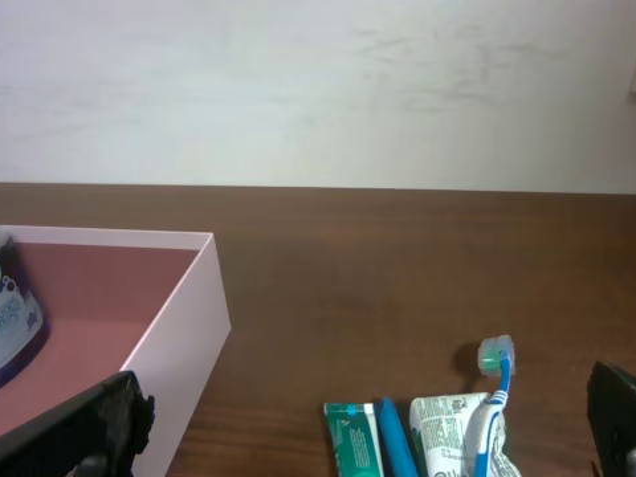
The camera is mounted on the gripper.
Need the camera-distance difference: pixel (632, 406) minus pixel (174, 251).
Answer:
-24.8 centimetres
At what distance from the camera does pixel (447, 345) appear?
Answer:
34.1 centimetres
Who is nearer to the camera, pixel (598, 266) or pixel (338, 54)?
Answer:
pixel (598, 266)
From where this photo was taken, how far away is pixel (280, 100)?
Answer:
57.8 centimetres
